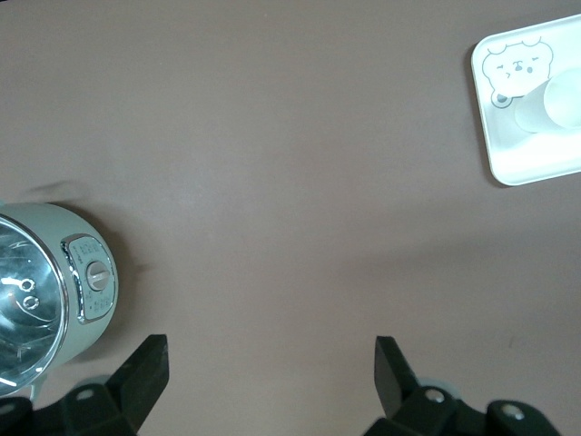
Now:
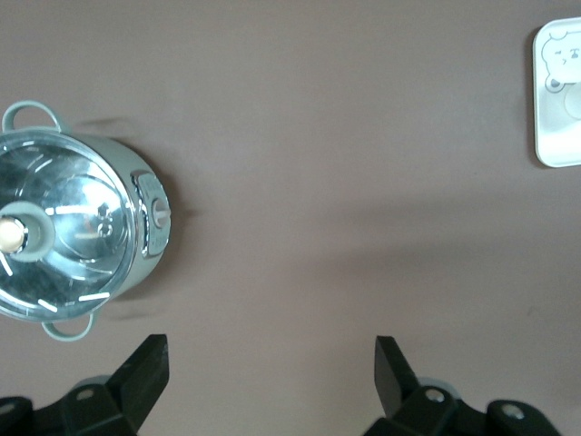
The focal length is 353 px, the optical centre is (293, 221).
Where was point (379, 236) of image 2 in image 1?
[335, 275]
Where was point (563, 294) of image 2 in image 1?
[545, 321]
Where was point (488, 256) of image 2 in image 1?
[456, 286]
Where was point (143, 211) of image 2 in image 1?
[76, 276]
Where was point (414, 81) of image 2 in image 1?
[352, 112]
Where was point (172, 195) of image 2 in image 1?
[120, 253]
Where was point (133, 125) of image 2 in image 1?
[78, 187]
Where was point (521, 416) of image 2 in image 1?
on the gripper
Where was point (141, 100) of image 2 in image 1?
[83, 162]
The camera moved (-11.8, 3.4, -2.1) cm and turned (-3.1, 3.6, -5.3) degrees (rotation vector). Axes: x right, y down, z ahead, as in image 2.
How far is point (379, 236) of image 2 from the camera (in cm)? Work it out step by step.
Same point in image 1: (335, 275)
Lens distortion: small
Without the rotation = (335, 275) rotated by (3.1, -3.6, 5.3) degrees = (308, 258)
Disparity in x = 308 - 379 = -71 px
Pixels from centre = 308 - 293 = 15 px
Depth = (focal length * move right - pixels from centre * move ahead) / disparity = (353 * (-11.8) - 15 * (-2.1)) / (-71) = (-4165.4 - (-31.5)) / (-71) = -4133.9 / (-71) = 58.2 cm
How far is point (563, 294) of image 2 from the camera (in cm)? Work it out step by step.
Same point in image 1: (545, 321)
Lens distortion: small
Without the rotation = (545, 321) rotated by (3.1, -3.6, 5.3) degrees = (501, 318)
Disparity in x = 501 - 563 = -62 px
Pixels from centre = 501 - 293 = 208 px
Depth = (focal length * move right - pixels from centre * move ahead) / disparity = (353 * (-11.8) - 208 * (-2.1)) / (-62) = (-4165.4 - (-436.8)) / (-62) = -3728.6 / (-62) = 60.1 cm
